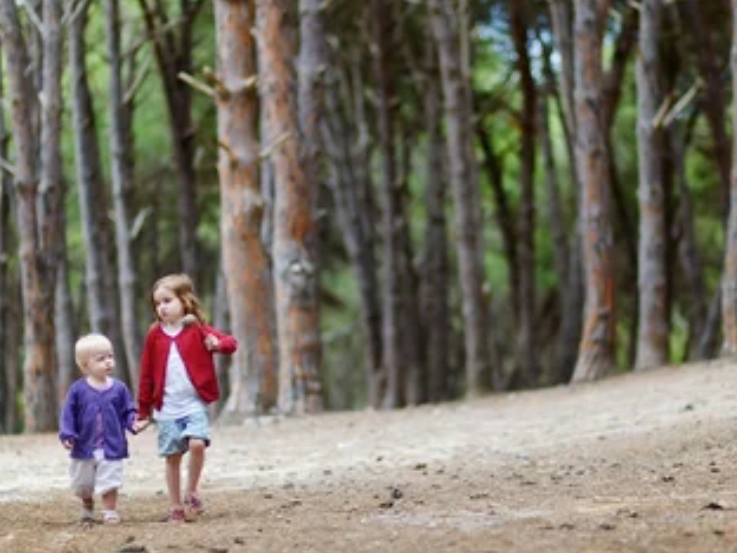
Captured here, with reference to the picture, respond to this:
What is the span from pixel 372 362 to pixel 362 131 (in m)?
4.87

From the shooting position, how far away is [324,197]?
3930 centimetres

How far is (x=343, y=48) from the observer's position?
110 ft

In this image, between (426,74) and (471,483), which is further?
(426,74)

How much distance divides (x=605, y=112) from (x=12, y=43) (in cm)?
876

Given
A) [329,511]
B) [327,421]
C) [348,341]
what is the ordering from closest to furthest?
[329,511], [327,421], [348,341]

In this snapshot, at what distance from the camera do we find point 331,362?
149 feet

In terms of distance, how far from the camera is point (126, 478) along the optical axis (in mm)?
13329

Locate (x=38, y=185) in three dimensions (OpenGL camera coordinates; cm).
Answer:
(-435, 120, -2317)

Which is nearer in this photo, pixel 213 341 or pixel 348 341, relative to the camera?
pixel 213 341

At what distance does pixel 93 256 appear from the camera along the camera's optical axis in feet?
80.6

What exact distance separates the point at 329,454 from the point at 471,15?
18.1 metres

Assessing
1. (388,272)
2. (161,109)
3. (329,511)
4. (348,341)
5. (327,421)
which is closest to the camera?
(329,511)

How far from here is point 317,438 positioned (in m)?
16.0

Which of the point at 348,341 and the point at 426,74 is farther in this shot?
the point at 348,341

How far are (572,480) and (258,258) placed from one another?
9.45 metres

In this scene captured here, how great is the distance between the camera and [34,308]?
71.8 ft

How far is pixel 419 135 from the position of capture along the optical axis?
1476 inches

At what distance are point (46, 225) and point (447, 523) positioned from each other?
15465 mm

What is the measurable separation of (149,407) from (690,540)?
3.58 m

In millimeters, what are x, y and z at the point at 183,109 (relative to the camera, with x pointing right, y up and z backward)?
(-3017, 2710, -28510)

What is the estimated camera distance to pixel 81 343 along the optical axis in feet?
30.2

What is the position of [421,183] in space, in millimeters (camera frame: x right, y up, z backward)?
(1317, 2311, -43224)
